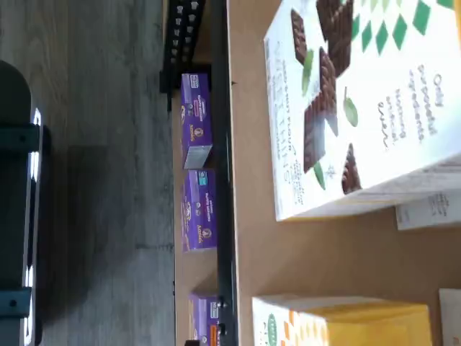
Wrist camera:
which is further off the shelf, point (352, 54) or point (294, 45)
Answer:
Point (352, 54) is higher.
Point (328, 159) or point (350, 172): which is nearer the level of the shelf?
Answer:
Point (328, 159) is lower.
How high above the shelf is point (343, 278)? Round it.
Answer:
Its height is 0 centimetres.
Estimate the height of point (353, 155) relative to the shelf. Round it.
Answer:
Its height is 13 centimetres.
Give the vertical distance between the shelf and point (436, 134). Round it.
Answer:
Its height is 18 centimetres.
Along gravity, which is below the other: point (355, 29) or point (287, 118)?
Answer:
It's point (287, 118).
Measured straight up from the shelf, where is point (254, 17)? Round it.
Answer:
Its height is 0 centimetres.
